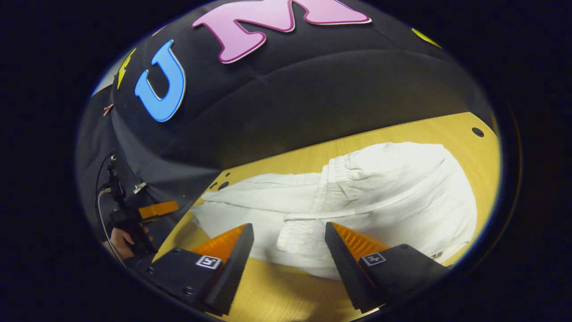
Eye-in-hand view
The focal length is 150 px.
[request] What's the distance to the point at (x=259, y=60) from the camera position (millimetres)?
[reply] around 215 millimetres
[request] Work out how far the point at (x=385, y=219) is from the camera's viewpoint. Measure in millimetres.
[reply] around 142 millimetres
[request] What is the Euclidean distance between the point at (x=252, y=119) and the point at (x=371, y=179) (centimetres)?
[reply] around 31.2 centimetres
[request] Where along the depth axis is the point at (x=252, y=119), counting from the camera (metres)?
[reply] around 0.347 metres
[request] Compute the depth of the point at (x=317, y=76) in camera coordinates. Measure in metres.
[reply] around 0.236 metres
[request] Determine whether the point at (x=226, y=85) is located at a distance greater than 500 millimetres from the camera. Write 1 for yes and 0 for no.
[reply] 0
